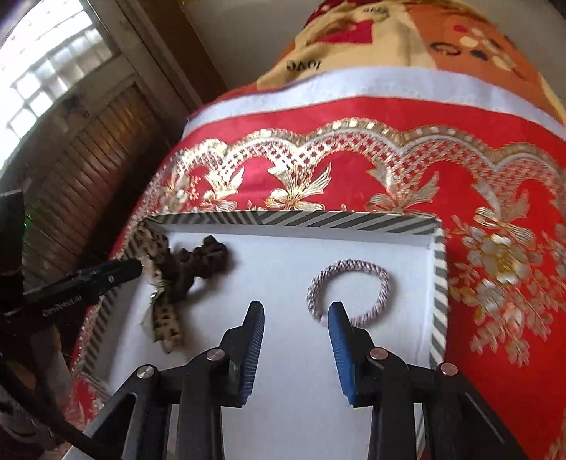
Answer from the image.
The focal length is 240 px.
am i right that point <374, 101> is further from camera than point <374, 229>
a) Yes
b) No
a)
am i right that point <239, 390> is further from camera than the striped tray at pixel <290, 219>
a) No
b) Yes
a)
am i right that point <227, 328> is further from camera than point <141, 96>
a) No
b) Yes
a)
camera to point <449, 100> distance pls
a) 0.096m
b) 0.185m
b)
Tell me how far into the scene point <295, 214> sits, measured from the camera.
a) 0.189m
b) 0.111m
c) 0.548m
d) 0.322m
a)
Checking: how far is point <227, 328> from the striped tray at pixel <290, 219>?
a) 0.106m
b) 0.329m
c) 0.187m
a)
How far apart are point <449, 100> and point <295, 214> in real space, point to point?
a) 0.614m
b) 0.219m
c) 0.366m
b)
